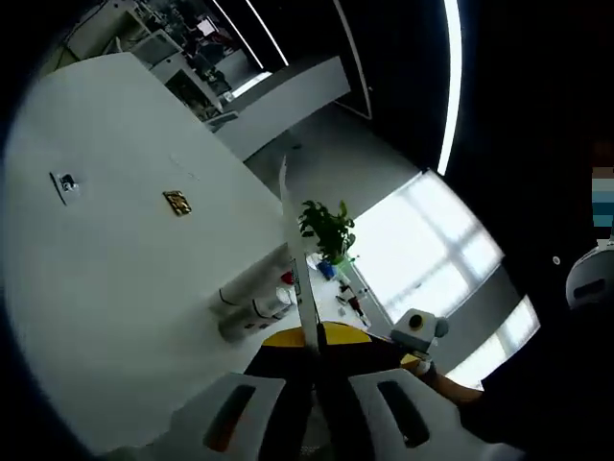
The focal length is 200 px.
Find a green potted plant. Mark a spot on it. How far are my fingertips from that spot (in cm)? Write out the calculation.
Where the fingertips would meet: at (306, 309), depth ≈ 12.4 cm
Green potted plant: at (331, 228), depth ≈ 110.2 cm
Forward = object depth - fingertip depth = 110.2 - 12.4 = 97.8 cm
Right of the fingertips ≈ 11.4 cm
Down from the fingertips ≈ -6.5 cm
Straight-line distance = √(forward² + right² + down²) = √(97.8² + 11.4² + (-6.5)²) = 98.7 cm
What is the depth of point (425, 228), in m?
2.397
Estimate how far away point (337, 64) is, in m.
2.337
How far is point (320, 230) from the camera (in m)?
1.102
